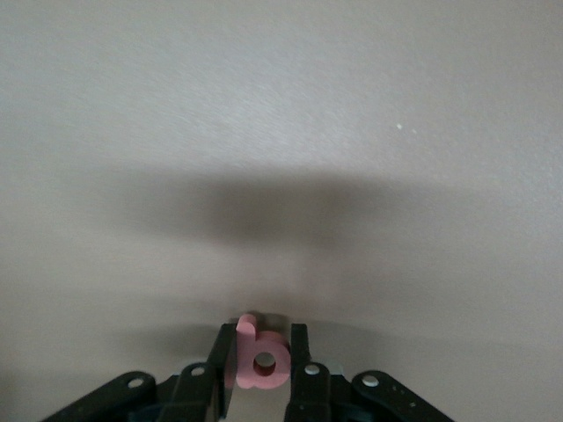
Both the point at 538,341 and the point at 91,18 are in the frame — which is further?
the point at 538,341

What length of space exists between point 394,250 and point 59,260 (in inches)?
6.17

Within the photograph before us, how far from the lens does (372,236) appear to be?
158 mm

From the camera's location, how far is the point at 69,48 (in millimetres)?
144

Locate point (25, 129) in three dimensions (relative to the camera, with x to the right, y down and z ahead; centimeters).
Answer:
(-11.4, -3.8, 14.9)

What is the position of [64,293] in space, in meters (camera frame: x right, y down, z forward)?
(-0.104, 0.037, 0.161)

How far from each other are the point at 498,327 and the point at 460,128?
0.098m

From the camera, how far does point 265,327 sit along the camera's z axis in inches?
6.48

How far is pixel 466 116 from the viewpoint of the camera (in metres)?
0.151

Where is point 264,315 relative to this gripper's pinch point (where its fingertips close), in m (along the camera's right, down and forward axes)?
(0.001, -0.014, -0.001)

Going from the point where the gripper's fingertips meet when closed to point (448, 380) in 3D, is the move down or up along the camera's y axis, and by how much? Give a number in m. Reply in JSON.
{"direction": "down", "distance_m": 0.020}

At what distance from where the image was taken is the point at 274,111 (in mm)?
149

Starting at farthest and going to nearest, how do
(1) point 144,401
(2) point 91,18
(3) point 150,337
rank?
(3) point 150,337 → (2) point 91,18 → (1) point 144,401

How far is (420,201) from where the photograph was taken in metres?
0.156

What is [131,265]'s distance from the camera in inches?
6.25

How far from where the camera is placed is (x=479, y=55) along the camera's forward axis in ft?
0.482

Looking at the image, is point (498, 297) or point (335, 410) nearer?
point (335, 410)

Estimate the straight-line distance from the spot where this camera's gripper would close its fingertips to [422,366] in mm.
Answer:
80

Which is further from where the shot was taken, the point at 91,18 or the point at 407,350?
the point at 407,350

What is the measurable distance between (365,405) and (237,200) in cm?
9.5

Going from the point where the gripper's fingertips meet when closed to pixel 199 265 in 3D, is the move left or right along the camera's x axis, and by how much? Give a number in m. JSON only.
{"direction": "left", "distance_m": 0.029}

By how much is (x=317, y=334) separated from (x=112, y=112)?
5.47 inches

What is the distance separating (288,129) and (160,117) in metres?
0.056

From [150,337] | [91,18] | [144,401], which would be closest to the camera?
[144,401]

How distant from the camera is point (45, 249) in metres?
0.157

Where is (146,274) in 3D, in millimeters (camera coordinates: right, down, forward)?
(-65, 28, 159)
